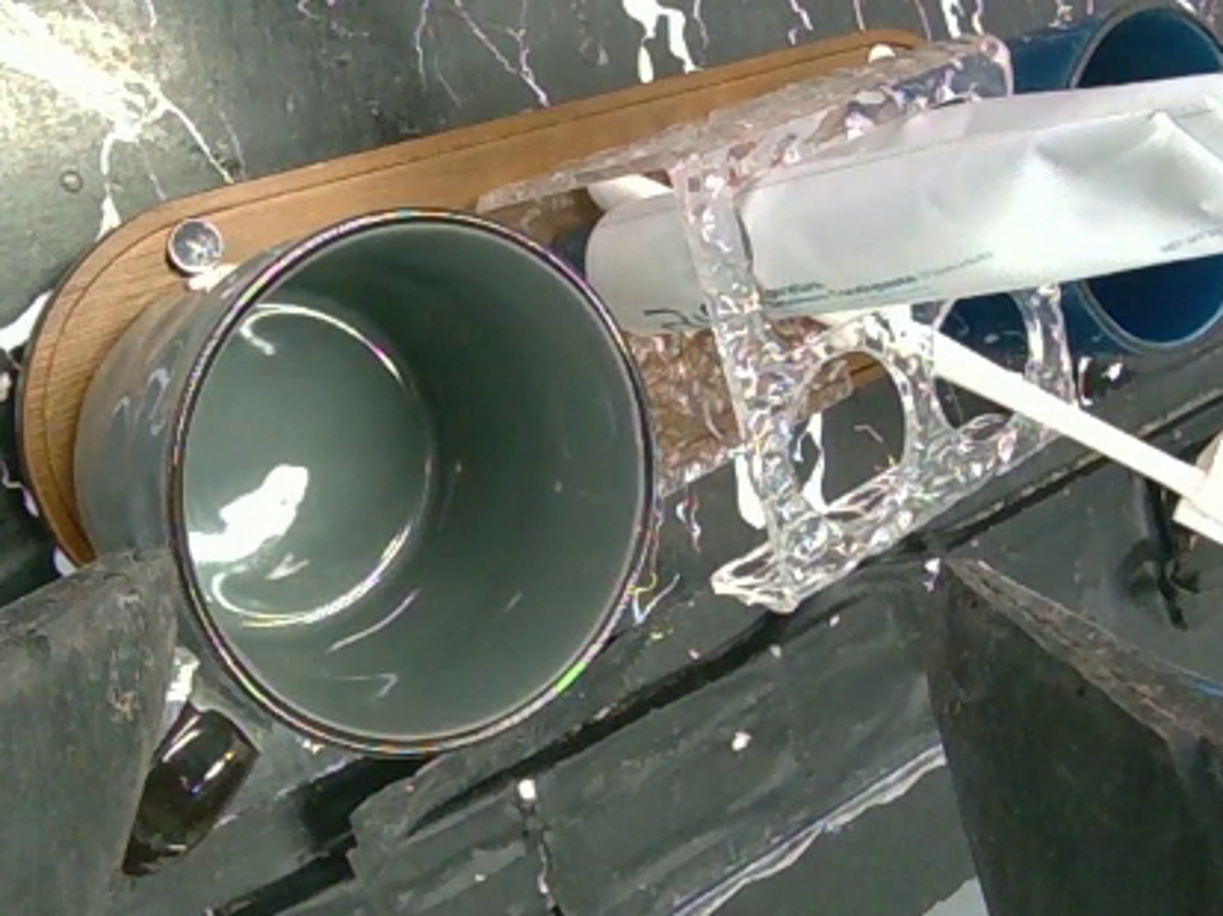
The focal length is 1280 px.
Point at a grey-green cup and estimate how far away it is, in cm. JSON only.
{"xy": [364, 418], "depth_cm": 28.9}
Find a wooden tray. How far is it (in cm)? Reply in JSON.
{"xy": [435, 169], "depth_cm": 30.6}
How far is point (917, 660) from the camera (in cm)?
44.6
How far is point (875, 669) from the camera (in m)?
0.44
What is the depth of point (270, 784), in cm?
31.8
